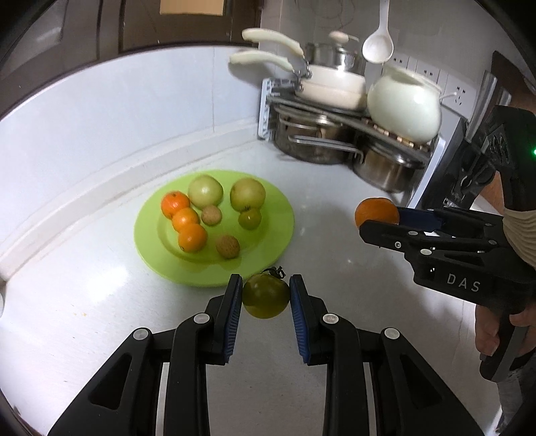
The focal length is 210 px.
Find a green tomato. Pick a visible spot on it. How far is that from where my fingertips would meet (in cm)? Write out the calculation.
Where the fingertips would meet: at (265, 281), depth ≈ 13.1 cm
Green tomato: at (250, 218), depth ≈ 26.1 cm
Ahead = object depth - fingertip depth = 26.1 - 13.1 = 13.0 cm
Right of the fingertips ≈ -1.9 cm
Down from the fingertips ≈ -4.6 cm
Straight-line distance = √(ahead² + right² + down²) = √(13.0² + (-1.9)² + (-4.6)²) = 13.9 cm
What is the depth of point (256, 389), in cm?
14.3
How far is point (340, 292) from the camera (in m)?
0.223
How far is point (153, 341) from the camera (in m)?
0.064
